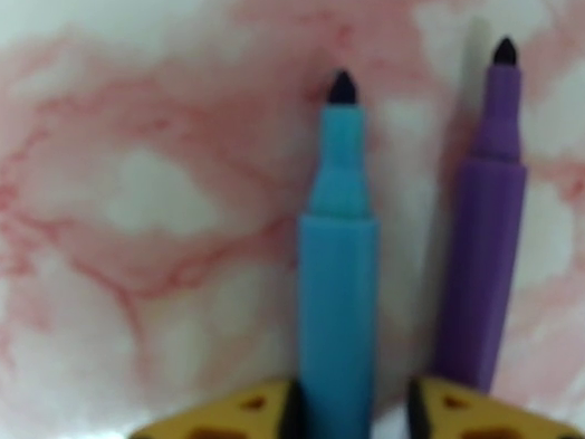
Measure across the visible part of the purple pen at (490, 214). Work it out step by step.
Actual span ≈ 1.4 cm
Edge pixels: (454, 209), (521, 219)
Apparent span = √((521 − 454)² + (219 − 209)²) = 68 px
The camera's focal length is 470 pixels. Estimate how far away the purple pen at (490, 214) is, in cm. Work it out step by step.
Distance = focal length × actual span / apparent span = 470 × 1.4 / 68 = 9.7 cm
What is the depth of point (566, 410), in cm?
11.7
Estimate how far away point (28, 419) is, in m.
0.078
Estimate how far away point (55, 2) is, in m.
0.074
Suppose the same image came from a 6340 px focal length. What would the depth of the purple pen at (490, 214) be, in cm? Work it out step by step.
Distance = focal length × actual span / apparent span = 6340 × 1.4 / 68 = 130.5 cm
